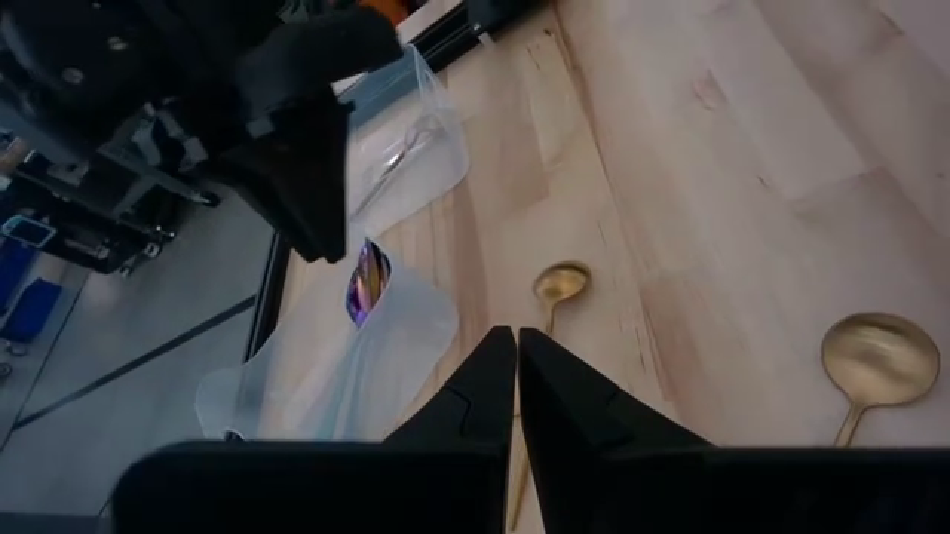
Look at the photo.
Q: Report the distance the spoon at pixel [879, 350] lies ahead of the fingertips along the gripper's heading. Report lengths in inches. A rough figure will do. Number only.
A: 3
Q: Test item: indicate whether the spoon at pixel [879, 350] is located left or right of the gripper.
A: right
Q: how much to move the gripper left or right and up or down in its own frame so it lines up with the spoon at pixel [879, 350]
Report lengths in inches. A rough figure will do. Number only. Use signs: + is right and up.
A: (6, -2)
